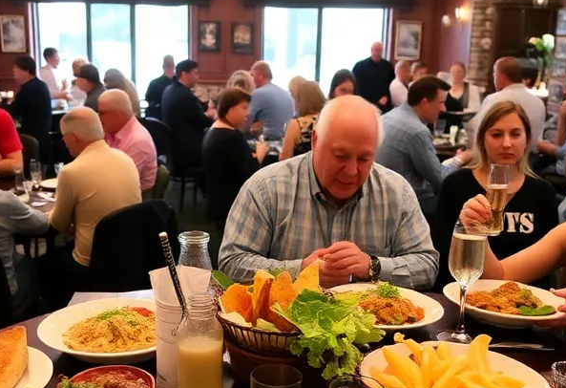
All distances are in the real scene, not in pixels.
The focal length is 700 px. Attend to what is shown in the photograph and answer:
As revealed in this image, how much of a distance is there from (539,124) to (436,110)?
1234 millimetres

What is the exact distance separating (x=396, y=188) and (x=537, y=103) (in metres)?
3.75

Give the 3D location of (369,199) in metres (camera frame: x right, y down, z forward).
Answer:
(0.31, 0.02, 2.54)

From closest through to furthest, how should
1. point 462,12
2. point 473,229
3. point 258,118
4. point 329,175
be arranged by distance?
point 473,229 → point 329,175 → point 258,118 → point 462,12

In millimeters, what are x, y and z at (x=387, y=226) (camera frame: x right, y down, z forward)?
(374, 121, 2535)

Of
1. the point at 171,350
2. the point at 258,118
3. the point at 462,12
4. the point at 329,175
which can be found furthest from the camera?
the point at 462,12

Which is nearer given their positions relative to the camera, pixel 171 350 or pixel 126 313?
pixel 171 350

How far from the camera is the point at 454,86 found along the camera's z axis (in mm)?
9808

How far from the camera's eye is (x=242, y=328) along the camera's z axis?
1342 millimetres

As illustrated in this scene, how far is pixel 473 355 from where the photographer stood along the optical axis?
1383 mm

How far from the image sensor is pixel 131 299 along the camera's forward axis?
1.99 metres

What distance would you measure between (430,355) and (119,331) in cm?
76

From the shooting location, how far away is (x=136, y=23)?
12.2 meters

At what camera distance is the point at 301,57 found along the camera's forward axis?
1266 centimetres

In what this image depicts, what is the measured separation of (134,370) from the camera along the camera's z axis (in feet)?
4.81

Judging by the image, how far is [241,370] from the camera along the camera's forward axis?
4.67 feet

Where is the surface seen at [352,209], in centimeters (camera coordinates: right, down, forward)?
(25, 6, 252)

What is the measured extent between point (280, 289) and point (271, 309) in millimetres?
48

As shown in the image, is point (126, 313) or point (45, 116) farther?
point (45, 116)

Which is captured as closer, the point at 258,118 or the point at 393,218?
the point at 393,218

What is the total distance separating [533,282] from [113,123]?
11.1 feet

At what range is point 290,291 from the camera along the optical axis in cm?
138

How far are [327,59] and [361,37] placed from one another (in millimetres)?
713
